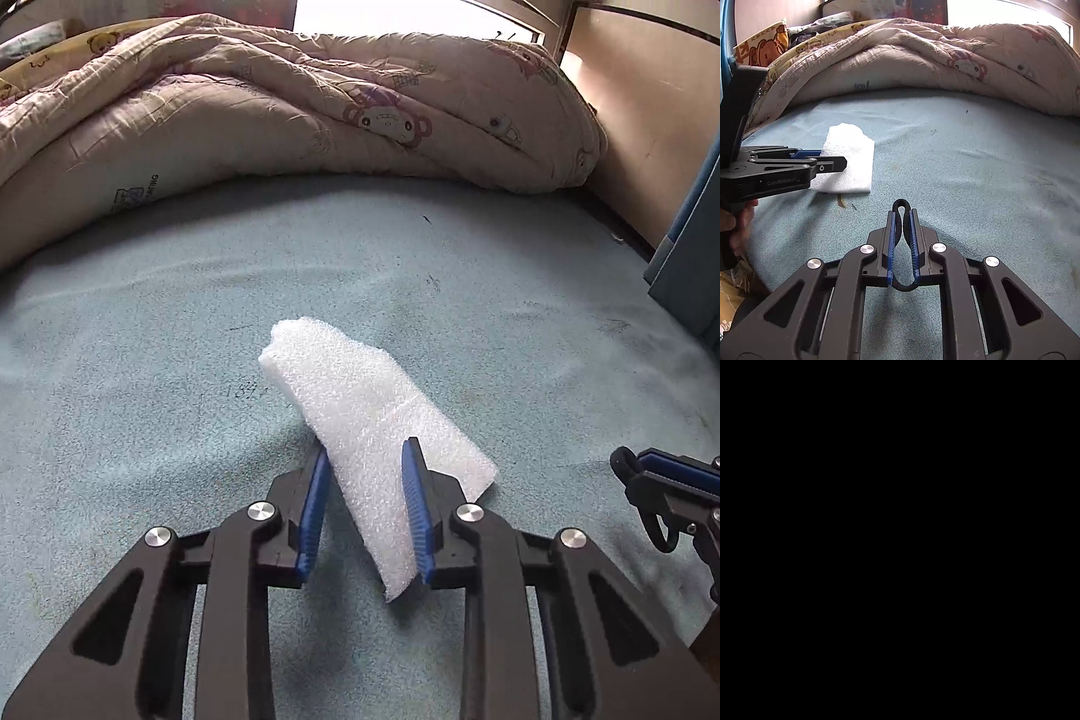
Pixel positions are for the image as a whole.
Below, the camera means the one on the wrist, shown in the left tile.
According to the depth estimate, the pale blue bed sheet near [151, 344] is 6.4 in from the camera.
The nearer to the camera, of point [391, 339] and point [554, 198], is point [391, 339].
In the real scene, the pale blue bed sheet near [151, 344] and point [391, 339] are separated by 5.3 in, point to point.
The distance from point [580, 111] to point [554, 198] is 8.2 in.
